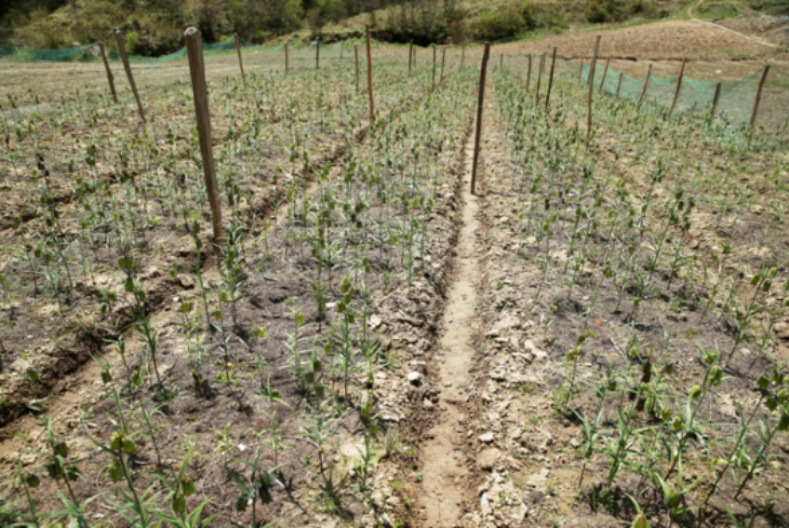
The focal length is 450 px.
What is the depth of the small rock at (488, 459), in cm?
306.1
